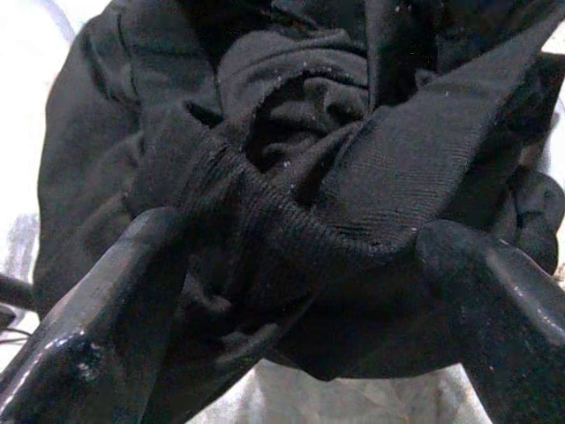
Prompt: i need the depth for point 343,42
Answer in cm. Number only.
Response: 19.0

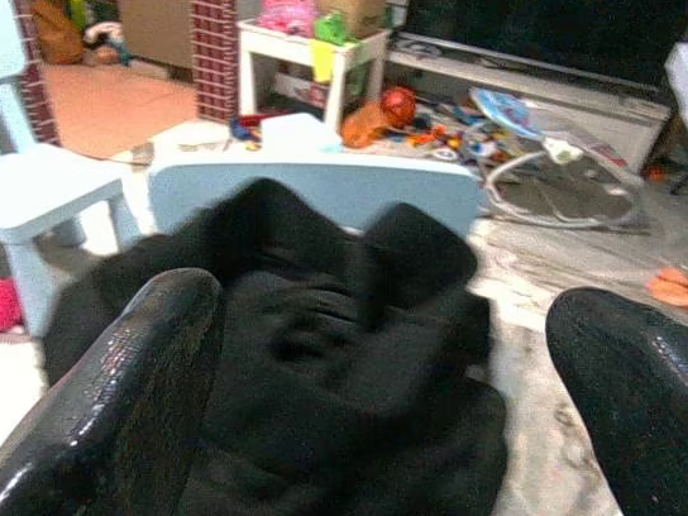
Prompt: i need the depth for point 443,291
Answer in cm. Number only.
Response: 37.6

